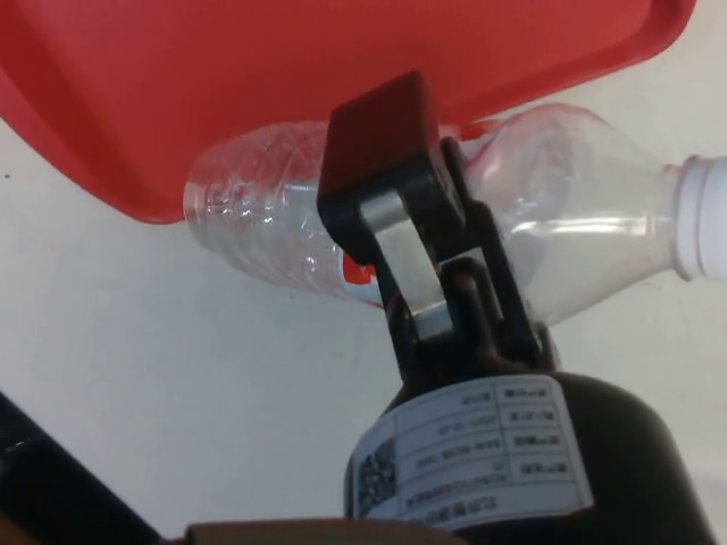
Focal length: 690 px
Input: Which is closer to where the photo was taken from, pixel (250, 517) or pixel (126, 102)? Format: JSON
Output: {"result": "pixel (126, 102)"}
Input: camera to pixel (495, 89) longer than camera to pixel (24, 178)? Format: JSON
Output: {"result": false}
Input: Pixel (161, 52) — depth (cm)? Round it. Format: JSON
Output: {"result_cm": 39}
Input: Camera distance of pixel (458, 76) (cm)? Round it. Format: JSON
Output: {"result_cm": 39}
